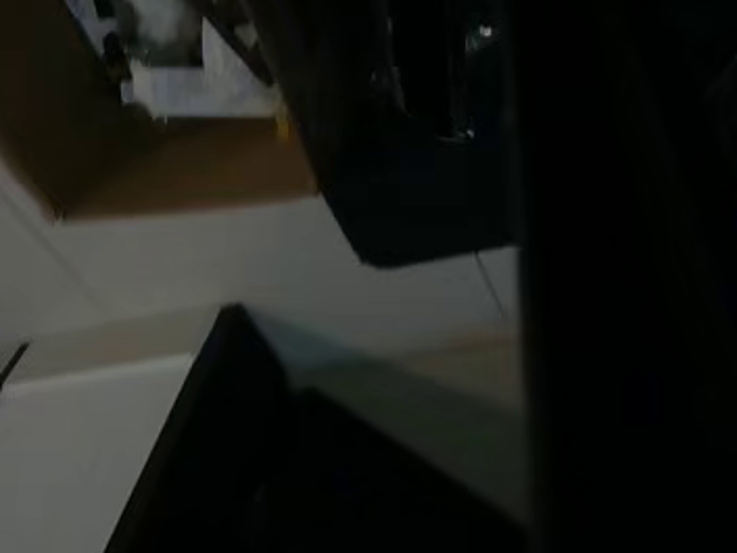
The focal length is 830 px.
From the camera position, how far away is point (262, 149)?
79.8 cm

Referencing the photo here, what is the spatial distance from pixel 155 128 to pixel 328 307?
337 millimetres

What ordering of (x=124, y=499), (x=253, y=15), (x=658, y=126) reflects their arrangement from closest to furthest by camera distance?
(x=658, y=126)
(x=253, y=15)
(x=124, y=499)

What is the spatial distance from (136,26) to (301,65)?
17.1cm

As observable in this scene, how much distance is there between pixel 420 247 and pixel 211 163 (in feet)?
0.931

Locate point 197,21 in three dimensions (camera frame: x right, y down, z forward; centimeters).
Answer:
(-15.1, -22.7, 74.2)

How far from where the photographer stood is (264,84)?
74.8cm

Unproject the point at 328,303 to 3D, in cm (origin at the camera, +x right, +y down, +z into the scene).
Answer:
(-4.9, 3.4, 108.7)

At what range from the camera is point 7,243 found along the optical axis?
108.9cm

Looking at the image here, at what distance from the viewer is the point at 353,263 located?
3.397ft

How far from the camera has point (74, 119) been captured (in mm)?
815

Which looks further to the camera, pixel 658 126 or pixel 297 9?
pixel 297 9

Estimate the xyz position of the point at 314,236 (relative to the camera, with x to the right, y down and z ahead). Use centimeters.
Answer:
(-6.3, -4.9, 101.5)

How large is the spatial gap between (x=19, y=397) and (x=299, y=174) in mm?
597

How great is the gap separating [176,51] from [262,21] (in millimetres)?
148

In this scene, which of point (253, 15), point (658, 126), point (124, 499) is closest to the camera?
point (658, 126)

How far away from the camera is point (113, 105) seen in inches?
33.96

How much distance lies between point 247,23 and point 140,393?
20.48 inches

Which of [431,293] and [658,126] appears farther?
[431,293]

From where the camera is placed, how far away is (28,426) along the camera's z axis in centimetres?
108.4

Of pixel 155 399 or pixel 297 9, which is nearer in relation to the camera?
pixel 297 9

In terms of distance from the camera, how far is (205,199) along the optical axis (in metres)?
0.780

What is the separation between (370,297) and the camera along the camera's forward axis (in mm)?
1071
